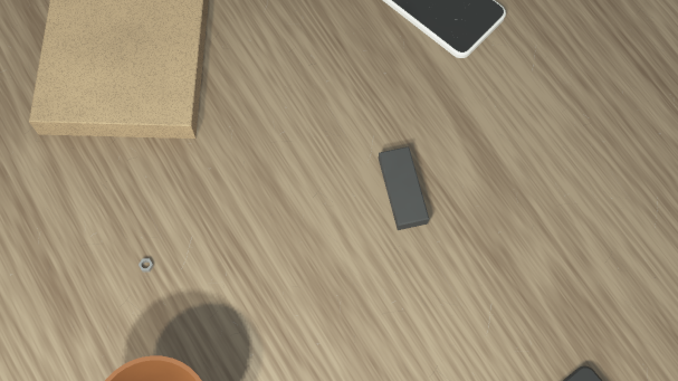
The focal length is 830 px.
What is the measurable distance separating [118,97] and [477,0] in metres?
0.331

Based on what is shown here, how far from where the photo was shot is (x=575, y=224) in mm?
694

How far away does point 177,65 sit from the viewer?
720mm

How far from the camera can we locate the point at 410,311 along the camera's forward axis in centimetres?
66.6

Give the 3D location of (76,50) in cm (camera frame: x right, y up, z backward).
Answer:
(-22.2, 11.8, -72.5)

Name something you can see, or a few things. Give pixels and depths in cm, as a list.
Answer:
- box [122, 57]: 72.3 cm
- block [403, 188]: 69.1 cm

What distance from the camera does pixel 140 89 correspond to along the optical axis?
2.333 feet

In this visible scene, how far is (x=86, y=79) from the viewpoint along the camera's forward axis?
0.714 meters

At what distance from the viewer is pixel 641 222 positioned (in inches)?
27.36

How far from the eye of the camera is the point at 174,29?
0.734 m

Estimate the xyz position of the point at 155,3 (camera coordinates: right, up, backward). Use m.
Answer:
(-0.160, 0.163, -0.743)

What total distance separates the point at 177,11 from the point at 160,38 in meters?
0.030

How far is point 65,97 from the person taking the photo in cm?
70.8
